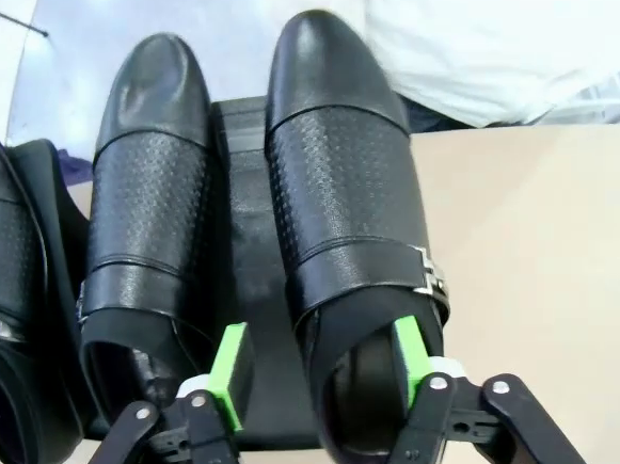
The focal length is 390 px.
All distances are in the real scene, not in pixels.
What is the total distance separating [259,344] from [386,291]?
154mm

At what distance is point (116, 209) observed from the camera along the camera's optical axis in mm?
181

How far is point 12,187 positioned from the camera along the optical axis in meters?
0.223

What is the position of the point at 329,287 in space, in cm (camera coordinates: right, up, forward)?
(0.6, -1.8, 12.9)

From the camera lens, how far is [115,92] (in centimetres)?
20.3

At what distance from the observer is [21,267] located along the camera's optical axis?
0.218m

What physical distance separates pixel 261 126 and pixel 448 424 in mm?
199

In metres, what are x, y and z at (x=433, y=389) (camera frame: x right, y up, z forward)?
(0.030, -0.039, 0.087)

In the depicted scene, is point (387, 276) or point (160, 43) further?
point (160, 43)

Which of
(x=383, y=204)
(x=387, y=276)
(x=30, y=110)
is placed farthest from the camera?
(x=30, y=110)

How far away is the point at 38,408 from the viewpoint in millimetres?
200

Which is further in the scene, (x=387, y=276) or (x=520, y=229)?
(x=520, y=229)

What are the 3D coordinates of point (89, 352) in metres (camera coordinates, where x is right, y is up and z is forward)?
(-0.110, -0.060, 0.165)

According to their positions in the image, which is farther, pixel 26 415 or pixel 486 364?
pixel 486 364

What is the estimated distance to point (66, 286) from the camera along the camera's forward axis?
0.249 metres

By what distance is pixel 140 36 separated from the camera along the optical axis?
137.1 cm

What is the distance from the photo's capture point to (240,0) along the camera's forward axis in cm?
136.1

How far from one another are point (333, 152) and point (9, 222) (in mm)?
230

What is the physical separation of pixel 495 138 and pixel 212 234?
29.0 centimetres

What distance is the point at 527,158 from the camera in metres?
0.345

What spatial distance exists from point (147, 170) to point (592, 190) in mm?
417

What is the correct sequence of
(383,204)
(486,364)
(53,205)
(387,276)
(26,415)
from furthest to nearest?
(486,364)
(53,205)
(26,415)
(383,204)
(387,276)

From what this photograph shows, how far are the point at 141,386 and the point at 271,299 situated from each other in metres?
0.102
